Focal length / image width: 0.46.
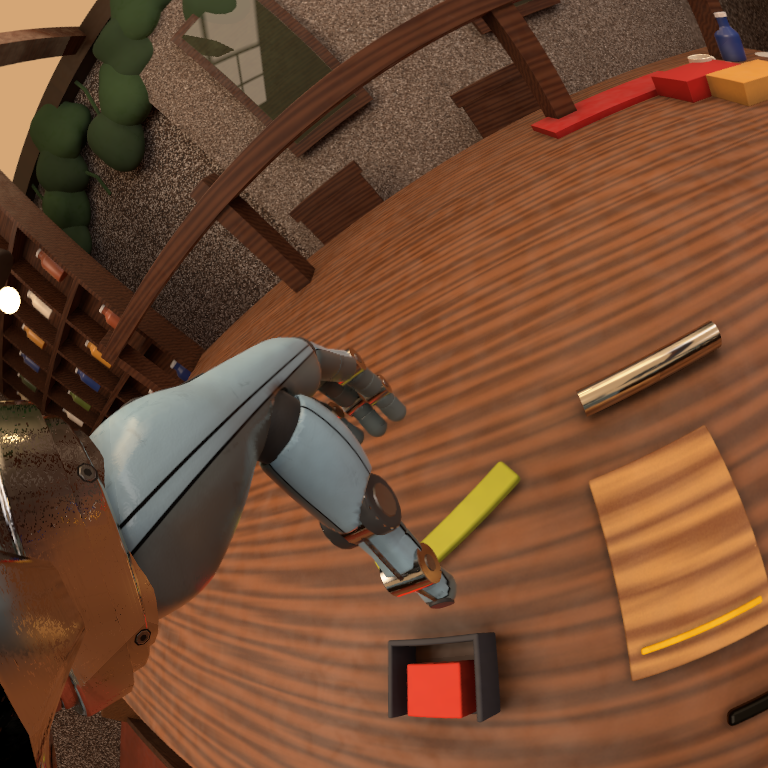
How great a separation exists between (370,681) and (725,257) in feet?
2.020

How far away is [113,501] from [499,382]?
397 mm

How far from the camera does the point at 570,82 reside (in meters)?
1.324

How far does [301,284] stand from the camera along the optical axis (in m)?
1.121

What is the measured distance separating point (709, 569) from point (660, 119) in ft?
2.890

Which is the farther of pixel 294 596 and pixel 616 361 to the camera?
pixel 294 596

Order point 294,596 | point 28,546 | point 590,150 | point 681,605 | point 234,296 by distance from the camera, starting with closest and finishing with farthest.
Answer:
1. point 28,546
2. point 681,605
3. point 294,596
4. point 590,150
5. point 234,296

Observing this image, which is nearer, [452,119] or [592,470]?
[592,470]

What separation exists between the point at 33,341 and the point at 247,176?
1980mm

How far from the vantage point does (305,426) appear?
0.104 metres

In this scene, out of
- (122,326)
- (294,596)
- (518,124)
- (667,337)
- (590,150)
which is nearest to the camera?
(667,337)

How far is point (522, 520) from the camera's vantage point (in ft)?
0.942

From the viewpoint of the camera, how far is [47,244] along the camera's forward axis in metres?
1.057

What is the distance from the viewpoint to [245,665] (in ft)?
1.190

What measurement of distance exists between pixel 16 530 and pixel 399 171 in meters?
2.255

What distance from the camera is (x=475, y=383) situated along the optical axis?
421 millimetres

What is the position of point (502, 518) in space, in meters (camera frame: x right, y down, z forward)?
(0.111, 0.126, 0.301)

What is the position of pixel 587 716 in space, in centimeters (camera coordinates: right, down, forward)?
(15.1, 24.7, 14.4)

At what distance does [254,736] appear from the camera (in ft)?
0.898

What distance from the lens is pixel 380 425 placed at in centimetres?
24.6

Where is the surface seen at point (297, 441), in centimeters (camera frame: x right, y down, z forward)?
(-2.6, 1.7, 10.2)

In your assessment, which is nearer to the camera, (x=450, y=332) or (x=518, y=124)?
(x=450, y=332)

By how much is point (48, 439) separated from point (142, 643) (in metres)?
0.038
